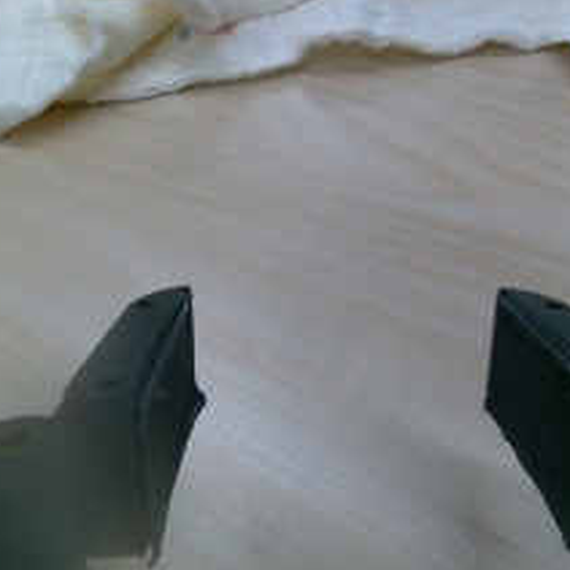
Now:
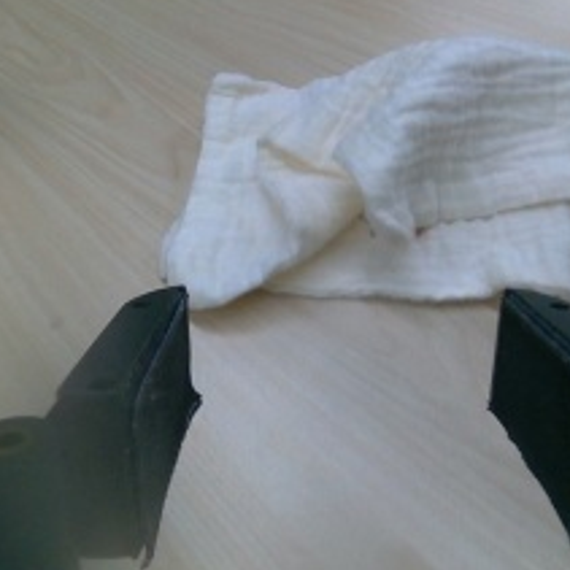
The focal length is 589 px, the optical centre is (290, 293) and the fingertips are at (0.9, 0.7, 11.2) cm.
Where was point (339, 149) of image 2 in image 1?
out of view
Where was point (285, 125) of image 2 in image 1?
out of view
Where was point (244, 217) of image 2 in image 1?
[52, 49]
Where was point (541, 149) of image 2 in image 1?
out of view
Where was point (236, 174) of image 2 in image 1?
[39, 17]
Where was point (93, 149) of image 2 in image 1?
out of view
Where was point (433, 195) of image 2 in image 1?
out of view
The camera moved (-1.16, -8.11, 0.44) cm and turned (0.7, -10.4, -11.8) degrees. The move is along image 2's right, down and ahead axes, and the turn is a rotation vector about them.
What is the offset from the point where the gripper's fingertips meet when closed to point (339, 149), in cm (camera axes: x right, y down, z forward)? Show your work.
In image 1: out of view, so can't triangulate
Depth by eye ≈ 22.2 cm
Right of the camera = (x − centre x) × depth / focal length = (339 − 290) × 22.2 / 589 = 1.8 cm
Down from the camera = (y − centre y) × depth / focal length = (149 − 293) × 22.2 / 589 = -5.4 cm
From the fingertips = (right, down, depth) − fingertips = (1.8, -5.4, 22.2) − (0.9, 0.7, 11.2) = (0.9, -6.1, 11.0) cm
Between the fingers? no
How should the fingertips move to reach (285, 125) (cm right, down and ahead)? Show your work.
In image 1: out of view, so can't triangulate
Depth by eye ≈ 26.2 cm
Right of the camera = (x − centre x) × depth / focal length = (285 − 290) × 26.2 / 589 = -0.2 cm
Down from the camera = (y − centre y) × depth / focal length = (125 − 293) × 26.2 / 589 = -7.5 cm
From the fingertips = (right, down, depth) − fingertips = (-0.2, -7.5, 26.2) − (0.9, 0.7, 11.2) = (-1.1, -8.2, 15.0) cm
Between the fingers? no
